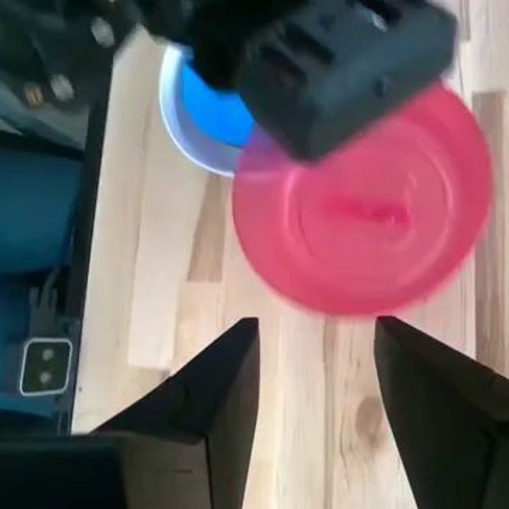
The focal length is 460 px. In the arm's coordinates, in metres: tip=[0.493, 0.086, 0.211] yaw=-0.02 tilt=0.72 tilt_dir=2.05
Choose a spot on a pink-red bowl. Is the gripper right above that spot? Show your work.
Pink-red bowl: pixel (364, 200)
Where the gripper would land: (427, 360)
Gap right in the picture ~ -0.017 m
Gap up in the picture ~ 0.081 m
Picture right, in the arm's axes = (cos(yaw), sin(yaw)) = (cos(-0.02), sin(-0.02)) = (1.000, -0.020)
Picture up, in the arm's axes = (-sin(yaw), cos(yaw)) = (0.020, 1.000)
Move = gap right * picture right + gap up * picture up = -0.017 * (1.000, -0.020) + 0.081 * (0.020, 1.000) = (-0.015, 0.081) m
Goal = tip + move = (0.493, 0.086) + (-0.015, 0.081) = (0.478, 0.167) m
Length of the move = sqrt((-0.015)**2 + 0.081**2) = 0.082 m
Lined up (within 0.02 m)? 0.082 >= 0.02, so no
